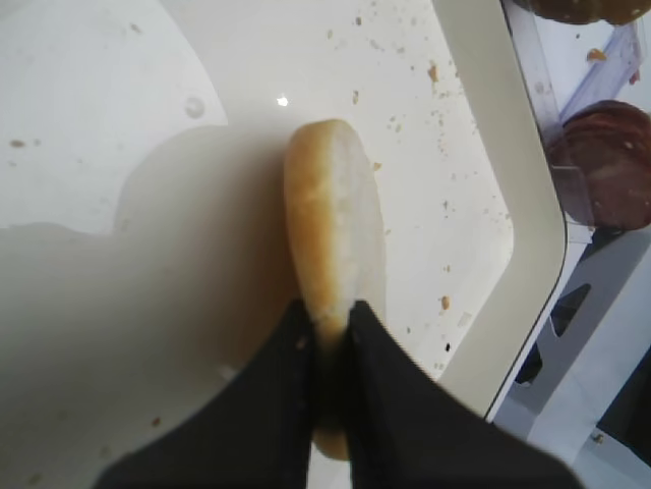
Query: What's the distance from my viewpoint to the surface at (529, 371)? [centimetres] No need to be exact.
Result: 48
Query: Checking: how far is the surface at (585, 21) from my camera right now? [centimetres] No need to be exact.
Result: 21
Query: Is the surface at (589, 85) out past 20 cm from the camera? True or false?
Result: True.
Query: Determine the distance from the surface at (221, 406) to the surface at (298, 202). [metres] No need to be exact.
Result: 0.05
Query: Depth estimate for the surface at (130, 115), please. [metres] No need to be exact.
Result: 0.13
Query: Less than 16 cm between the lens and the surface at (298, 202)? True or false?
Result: True.
